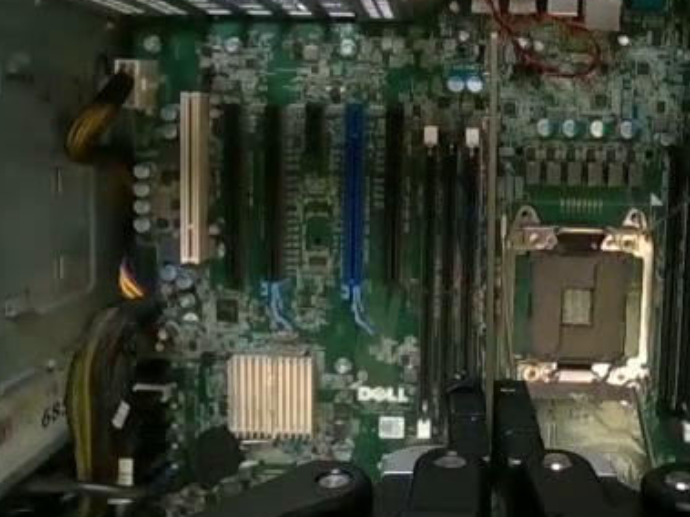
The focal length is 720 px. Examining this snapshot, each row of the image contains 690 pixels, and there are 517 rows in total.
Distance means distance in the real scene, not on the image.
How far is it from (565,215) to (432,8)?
12.5 cm

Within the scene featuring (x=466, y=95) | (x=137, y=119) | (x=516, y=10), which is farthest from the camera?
(x=137, y=119)

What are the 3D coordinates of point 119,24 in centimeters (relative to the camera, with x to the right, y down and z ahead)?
(-11.3, -11.8, 36.6)

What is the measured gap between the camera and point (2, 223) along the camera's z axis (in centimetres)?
29.1

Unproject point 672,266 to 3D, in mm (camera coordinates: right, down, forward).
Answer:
(167, 5, 352)

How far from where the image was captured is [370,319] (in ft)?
1.24

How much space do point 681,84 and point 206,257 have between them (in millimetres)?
258

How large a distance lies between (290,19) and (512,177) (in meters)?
0.14

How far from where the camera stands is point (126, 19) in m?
0.37

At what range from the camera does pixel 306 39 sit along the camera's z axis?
36.1 centimetres

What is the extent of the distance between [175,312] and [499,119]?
0.645 ft

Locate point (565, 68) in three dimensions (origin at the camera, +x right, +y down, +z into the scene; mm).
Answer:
(111, -96, 346)

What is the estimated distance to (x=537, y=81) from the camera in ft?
1.14

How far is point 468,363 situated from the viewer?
37.3 centimetres

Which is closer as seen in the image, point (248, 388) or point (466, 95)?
point (466, 95)

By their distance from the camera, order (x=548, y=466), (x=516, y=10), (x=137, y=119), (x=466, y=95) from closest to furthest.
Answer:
(x=548, y=466)
(x=516, y=10)
(x=466, y=95)
(x=137, y=119)

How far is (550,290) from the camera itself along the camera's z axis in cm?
36.2

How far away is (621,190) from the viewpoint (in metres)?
0.35

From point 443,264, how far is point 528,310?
0.05 m

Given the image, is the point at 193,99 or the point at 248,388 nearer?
the point at 193,99

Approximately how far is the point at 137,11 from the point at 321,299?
169 millimetres

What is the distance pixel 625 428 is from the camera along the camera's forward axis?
1.207 feet

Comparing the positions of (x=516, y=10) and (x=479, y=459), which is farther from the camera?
(x=516, y=10)
